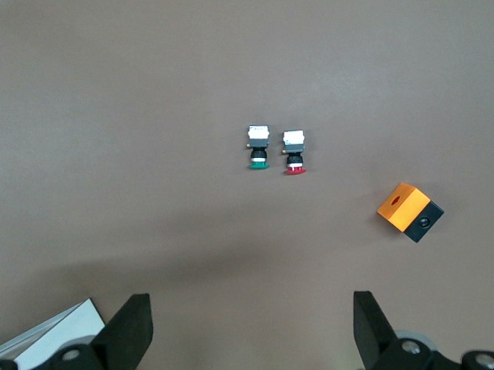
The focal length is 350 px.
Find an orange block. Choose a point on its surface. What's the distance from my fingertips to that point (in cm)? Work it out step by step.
Where the fingertips would meet: at (253, 298), depth: about 16.4 cm
Orange block: at (407, 202), depth: about 57.1 cm
Ahead = object depth - fingertip depth = 57.1 - 16.4 = 40.7 cm
Right of the fingertips: about 23.0 cm
Down from the fingertips: about -1.1 cm
Total distance = sqrt(ahead^2 + right^2 + down^2) = sqrt(40.7^2 + 23.0^2 + (-1.1)^2) = 46.8 cm
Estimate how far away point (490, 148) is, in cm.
63.2
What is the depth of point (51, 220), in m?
0.665
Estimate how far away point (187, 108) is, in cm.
63.7
